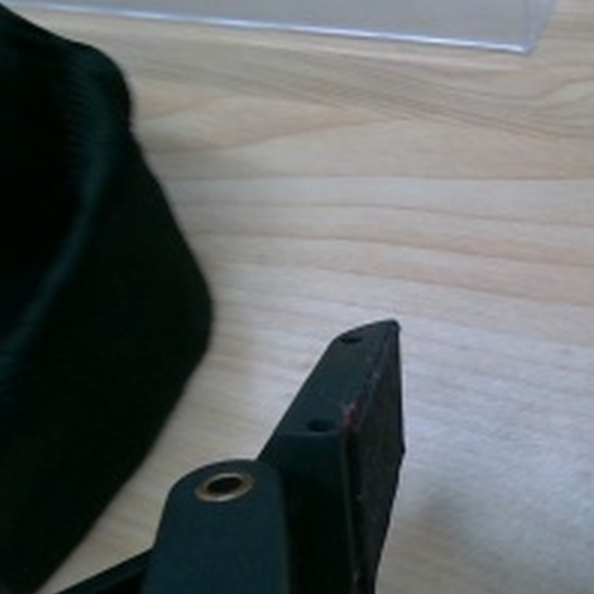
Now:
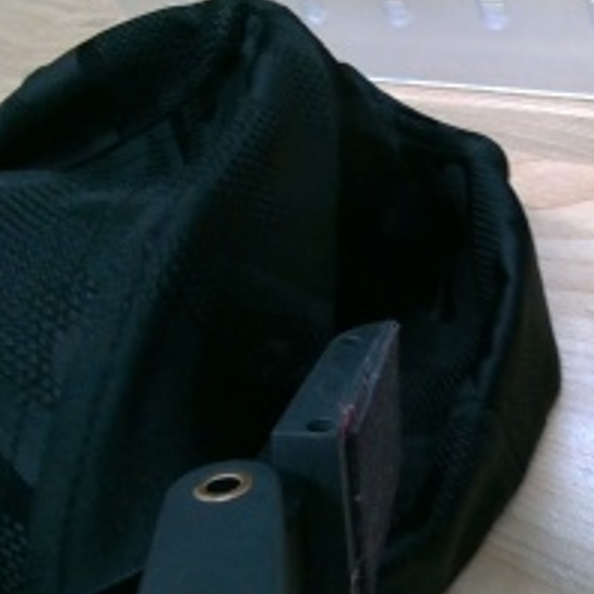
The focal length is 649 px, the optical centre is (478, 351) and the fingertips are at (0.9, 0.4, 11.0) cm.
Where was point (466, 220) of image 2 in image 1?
[61, 145]
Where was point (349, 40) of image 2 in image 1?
out of view
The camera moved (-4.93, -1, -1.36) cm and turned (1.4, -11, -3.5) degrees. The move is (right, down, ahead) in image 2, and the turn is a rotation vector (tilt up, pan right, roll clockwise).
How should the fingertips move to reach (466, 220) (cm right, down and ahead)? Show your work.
Same point in image 1: (61, 145)
Lens distortion: small
Without the rotation = (61, 145) rotated by (-1.4, 11, 3.5) degrees = (233, 162)
Shift in x = 233 − 466 = -233 px
Pixels from centre = 233 − 478 = -245 px
Depth = (focal length × move right − pixels from centre × move ahead) / shift = (649 × (-4.93) − (-245) × (-1.36)) / (-233) = (-3199.57 − 333.2) / (-233) = -3532.77 / (-233) = 15.2 cm
Right of the camera = (x − centre x) × depth / focal length = (466 − 478) × 15.2 / 649 = -0.3 cm
Down from the camera = (y − centre y) × depth / focal length = (220 − 351) × 15.2 / 649 = -3.1 cm
Offset = (right, down, depth) − fingertips = (-0.3, -3.1, 15.2) − (0.9, 0.4, 11.0) = (-1.2, -3.5, 4.2) cm
Between the fingers? no
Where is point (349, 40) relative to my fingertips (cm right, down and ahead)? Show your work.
Same point in image 1: out of view, so can't triangulate
Estimated depth ≈ 25.4 cm
Right of the camera = (x − centre x) × depth / focal length = (349 − 478) × 25.4 / 649 = -5.0 cm
Down from the camera = (y − centre y) × depth / focal length = (40 − 351) × 25.4 / 649 = -12.2 cm
Offset = (right, down, depth) − fingertips = (-5.0, -12.2, 25.4) − (0.9, 0.4, 11.0) = (-5.9, -12.6, 14.4) cm
Between the fingers? no
